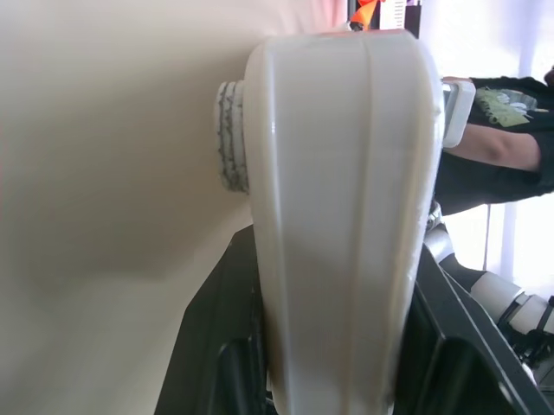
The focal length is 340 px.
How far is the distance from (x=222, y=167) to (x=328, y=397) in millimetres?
49

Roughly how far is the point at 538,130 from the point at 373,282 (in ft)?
3.63

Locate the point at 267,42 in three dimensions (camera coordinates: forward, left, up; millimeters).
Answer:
(60, 2, 30)

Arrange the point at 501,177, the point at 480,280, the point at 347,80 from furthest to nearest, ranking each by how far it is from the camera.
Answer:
the point at 501,177 > the point at 480,280 > the point at 347,80

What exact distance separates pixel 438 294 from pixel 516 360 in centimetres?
1.6

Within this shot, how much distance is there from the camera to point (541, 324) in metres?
0.32

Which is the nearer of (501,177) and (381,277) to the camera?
(381,277)

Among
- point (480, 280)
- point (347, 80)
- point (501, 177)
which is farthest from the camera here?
point (501, 177)

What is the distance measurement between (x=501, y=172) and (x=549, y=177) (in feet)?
0.36

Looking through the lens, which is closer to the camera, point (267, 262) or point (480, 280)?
point (267, 262)

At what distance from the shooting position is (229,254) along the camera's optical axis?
0.239 feet

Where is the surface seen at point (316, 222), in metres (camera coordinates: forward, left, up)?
(0.057, -0.007, -0.002)

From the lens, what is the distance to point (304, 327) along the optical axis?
61 millimetres

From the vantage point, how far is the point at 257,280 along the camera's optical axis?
0.07m

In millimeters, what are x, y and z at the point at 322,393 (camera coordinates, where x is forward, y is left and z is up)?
(67, -9, -36)

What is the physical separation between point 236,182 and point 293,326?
2.8 cm

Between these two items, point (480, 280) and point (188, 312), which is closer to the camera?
point (188, 312)

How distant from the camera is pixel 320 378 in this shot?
0.07 m

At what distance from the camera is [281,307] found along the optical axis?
0.200 feet

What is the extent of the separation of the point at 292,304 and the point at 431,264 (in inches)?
1.19

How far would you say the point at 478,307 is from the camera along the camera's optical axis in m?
0.06

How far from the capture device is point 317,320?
0.06 metres

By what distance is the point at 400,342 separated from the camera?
0.06 meters
